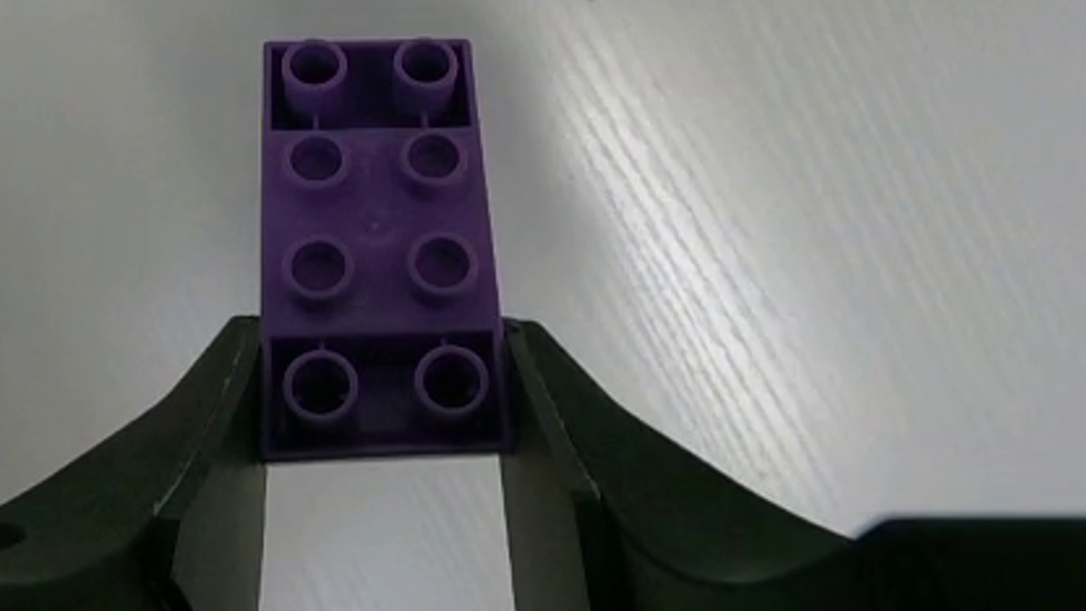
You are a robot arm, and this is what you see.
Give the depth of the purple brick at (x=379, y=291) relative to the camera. The depth is 13.7 centimetres.
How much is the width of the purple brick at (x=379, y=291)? Around 3.1 centimetres, I'd say.
